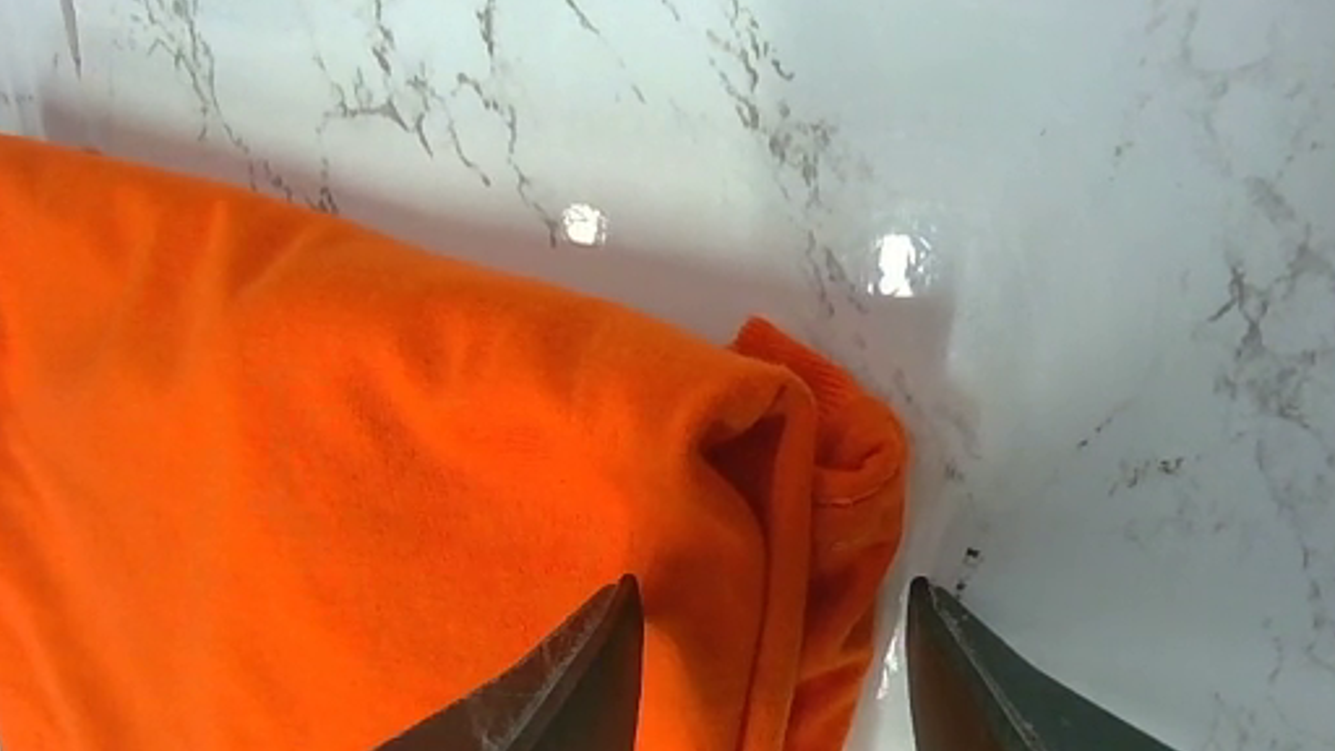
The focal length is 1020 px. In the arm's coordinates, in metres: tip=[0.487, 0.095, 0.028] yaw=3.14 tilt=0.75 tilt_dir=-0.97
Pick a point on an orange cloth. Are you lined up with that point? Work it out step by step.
Orange cloth: at (295, 468)
Where the gripper would land if lowered straight down: (771, 614)
Offset right in the picture ~ -0.081 m
Offset up in the picture ~ 0.016 m
Picture right, in the arm's axes = (cos(yaw), sin(yaw)) = (cos(3.14), sin(3.14)) = (-1.000, 0.002)
Picture up, in the arm's axes = (-sin(yaw), cos(yaw)) = (-0.002, -1.000)
Move = offset right * picture right + offset up * picture up = -0.081 * (-1.000, 0.002) + 0.016 * (-0.002, -1.000) = (0.081, -0.016) m
Target = tip + move = (0.487, 0.095) + (0.081, -0.016) = (0.568, 0.079) m
Length of the move = sqrt(0.081**2 + (-0.016)**2) = 0.083 m
Lined up (within 0.02 m)? 0.083 >= 0.02, so no
